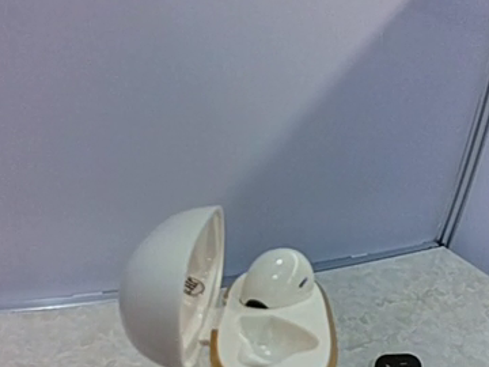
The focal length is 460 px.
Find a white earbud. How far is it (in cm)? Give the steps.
Position in the image: (280, 277)
Edges: (246, 278), (314, 278)
Span in pixels = 314 - 246 = 68 px
Real span ~ 1.3 cm
Depth = focal length * real span / span in pixels = 460 * 1.3 / 68 = 8.8 cm
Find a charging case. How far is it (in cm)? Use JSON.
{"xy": [272, 355], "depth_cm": 7.1}
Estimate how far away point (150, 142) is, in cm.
58.9
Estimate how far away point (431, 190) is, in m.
0.963
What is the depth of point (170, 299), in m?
0.072
